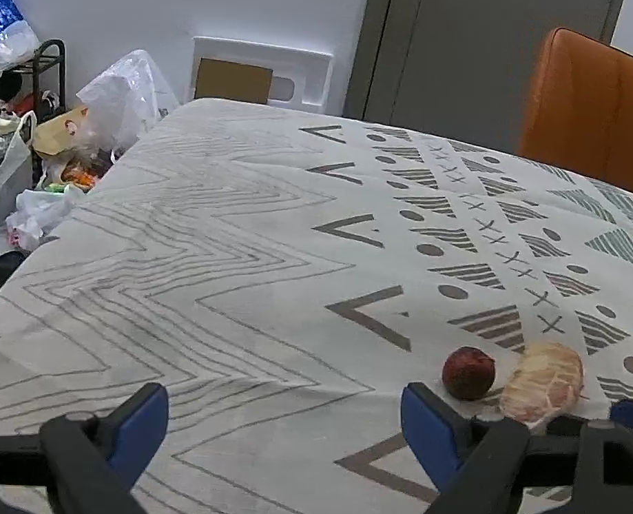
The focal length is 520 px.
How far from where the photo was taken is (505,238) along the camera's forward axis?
14.20 inches

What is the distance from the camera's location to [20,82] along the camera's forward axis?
1.461 metres

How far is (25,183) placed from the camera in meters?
1.412

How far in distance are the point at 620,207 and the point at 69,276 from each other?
0.527 meters

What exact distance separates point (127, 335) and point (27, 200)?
1338 millimetres

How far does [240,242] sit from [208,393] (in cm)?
11.1

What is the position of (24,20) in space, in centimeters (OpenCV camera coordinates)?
(-100.9, -84.2, 144.6)

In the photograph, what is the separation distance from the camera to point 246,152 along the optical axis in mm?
399

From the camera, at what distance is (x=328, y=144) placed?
443mm

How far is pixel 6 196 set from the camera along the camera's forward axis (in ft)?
4.458

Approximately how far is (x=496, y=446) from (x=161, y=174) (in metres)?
0.307

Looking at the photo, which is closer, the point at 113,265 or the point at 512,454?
the point at 512,454

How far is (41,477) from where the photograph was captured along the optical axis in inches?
3.17

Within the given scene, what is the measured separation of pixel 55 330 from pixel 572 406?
0.241 m

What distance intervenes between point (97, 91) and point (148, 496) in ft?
4.950

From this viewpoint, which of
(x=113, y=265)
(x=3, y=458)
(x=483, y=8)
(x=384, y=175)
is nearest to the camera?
(x=3, y=458)

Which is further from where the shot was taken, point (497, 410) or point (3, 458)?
point (497, 410)

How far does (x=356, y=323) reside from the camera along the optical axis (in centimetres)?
24.9

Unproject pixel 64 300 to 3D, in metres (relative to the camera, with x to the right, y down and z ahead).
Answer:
(-0.120, 0.020, 0.223)

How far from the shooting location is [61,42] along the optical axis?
57.98 inches

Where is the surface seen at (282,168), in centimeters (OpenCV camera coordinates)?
(-2.6, -6.7, 38.5)

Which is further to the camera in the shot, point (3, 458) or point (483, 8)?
point (483, 8)

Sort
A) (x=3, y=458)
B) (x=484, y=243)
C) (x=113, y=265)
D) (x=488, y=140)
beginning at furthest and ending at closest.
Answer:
(x=488, y=140) → (x=484, y=243) → (x=113, y=265) → (x=3, y=458)
